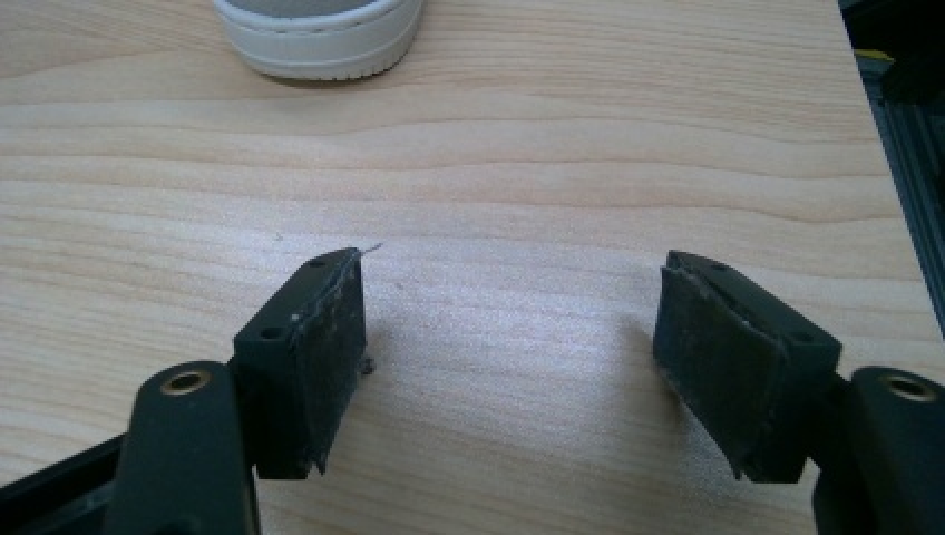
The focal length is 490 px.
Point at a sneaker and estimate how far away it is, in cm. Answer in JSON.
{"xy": [317, 39], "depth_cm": 12.7}
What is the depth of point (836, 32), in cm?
15.9
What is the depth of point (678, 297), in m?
0.085
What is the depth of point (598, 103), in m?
0.142
